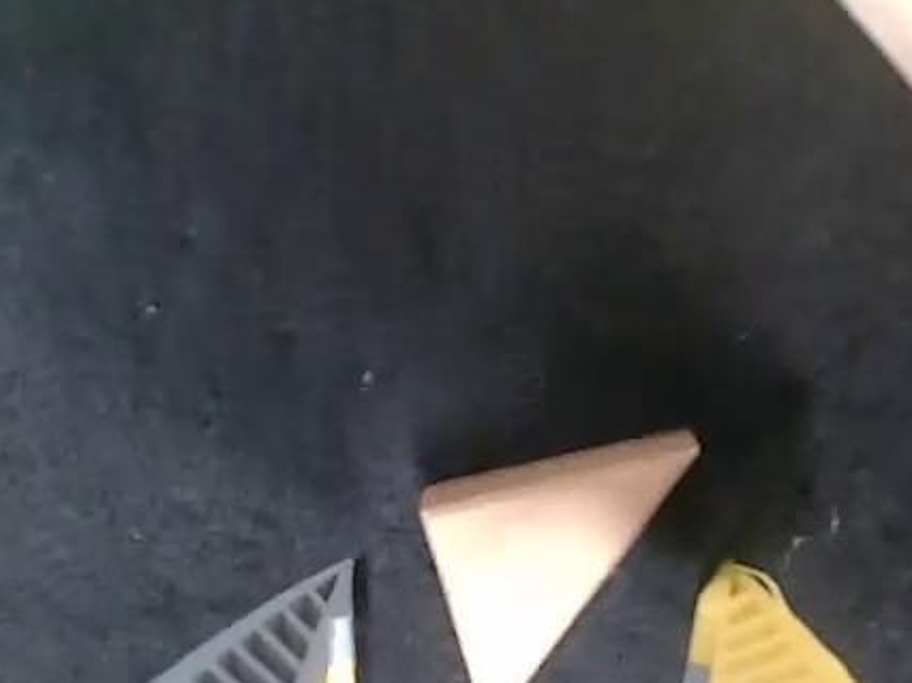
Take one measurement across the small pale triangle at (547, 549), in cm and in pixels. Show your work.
Actual span ~ 2.3 cm
Edge pixels: (455, 480), (599, 588)
Apparent span = sqrt((599 - 455)**2 + (588 - 480)**2) = 180 px
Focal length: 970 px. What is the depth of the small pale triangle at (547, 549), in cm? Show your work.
Depth = focal length * actual span / apparent span = 970 * 2.3 / 180 = 12.4 cm
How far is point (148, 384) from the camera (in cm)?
12.9
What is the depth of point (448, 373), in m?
0.12
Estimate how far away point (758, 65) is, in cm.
10.4
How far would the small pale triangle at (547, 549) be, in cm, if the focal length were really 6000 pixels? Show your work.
Depth = focal length * actual span / apparent span = 6000 * 2.3 / 180 = 76.7 cm
